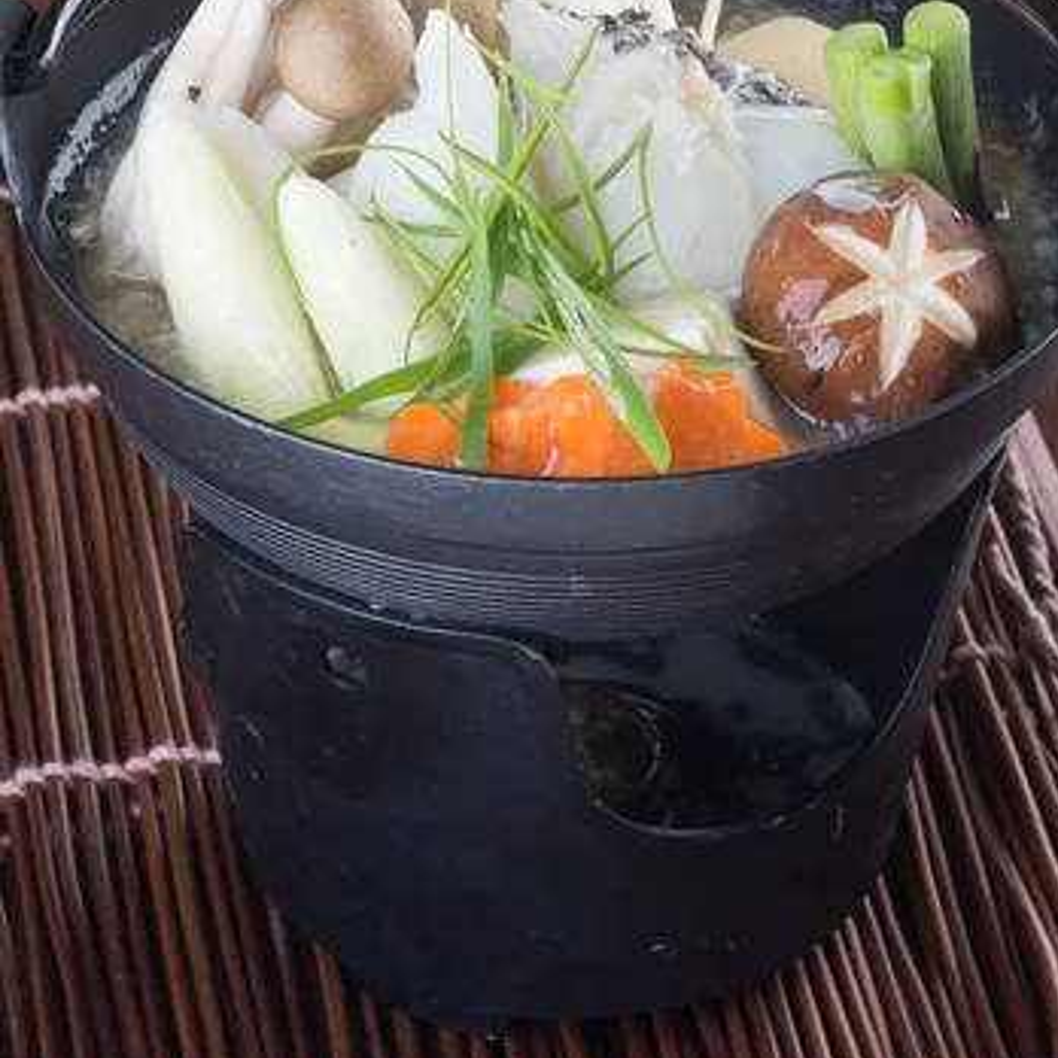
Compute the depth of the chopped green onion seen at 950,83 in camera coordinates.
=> 628 mm
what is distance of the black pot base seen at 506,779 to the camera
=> 607 mm
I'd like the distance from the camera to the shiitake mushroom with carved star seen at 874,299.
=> 593 mm
